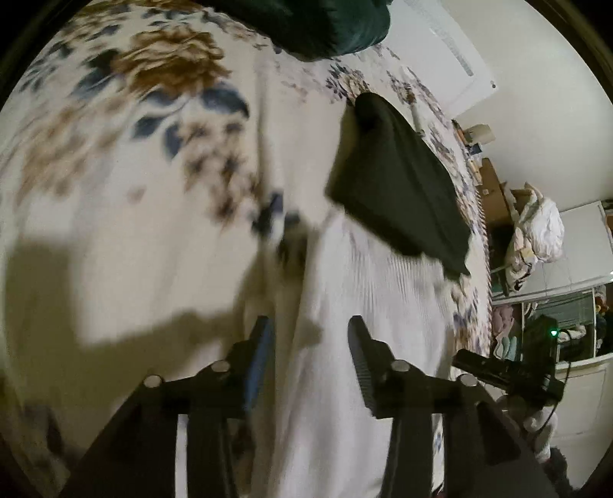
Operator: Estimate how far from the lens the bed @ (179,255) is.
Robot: approx. 5.6 in
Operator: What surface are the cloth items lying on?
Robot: They are lying on what looks like a bed covered with a cream floral sheet.
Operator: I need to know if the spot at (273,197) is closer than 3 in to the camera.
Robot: nope
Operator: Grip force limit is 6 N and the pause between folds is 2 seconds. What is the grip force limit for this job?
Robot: 6 N
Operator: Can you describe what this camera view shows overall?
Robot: Two black gripper fingers reach over a floral sheet with a pale cloth item and a folded dark green cloth on it. Another dark green fabric item is at the top. On the right, part of a second robot arm is visible near shelves holding folded fabric.
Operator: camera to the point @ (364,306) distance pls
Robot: approx. 9.2 in
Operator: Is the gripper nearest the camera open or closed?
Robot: It is open.
